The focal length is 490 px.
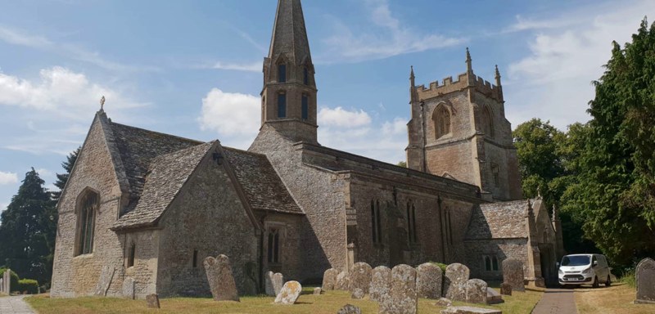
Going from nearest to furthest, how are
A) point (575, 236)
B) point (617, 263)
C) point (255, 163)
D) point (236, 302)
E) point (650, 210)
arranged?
point (236, 302)
point (650, 210)
point (617, 263)
point (255, 163)
point (575, 236)

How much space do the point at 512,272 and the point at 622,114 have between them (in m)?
8.56

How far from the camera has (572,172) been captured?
2029 inches

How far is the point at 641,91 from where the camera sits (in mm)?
18562

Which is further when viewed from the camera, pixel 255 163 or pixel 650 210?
pixel 255 163

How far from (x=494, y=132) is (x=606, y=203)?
1060 inches

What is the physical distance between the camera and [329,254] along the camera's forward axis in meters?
24.9

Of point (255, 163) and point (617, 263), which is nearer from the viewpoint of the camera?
point (617, 263)

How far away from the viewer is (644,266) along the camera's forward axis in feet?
50.9

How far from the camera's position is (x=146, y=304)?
47.1 ft

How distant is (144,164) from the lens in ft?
73.0

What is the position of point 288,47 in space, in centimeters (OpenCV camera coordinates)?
(-260, -736, 3244)

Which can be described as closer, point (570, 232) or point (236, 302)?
point (236, 302)

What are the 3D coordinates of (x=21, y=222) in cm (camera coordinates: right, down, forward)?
(-3145, 669, 4994)

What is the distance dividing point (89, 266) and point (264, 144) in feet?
43.3

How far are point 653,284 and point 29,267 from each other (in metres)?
51.5

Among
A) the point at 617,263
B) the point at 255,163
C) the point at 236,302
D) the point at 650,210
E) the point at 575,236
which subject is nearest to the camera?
the point at 236,302

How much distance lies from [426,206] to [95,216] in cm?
1893

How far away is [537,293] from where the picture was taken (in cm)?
2297

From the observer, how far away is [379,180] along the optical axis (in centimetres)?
2697

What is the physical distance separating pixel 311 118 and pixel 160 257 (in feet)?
54.9

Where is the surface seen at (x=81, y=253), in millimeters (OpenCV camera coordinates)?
(-10974, 4291, 21656)

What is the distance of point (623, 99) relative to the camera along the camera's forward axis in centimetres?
1980
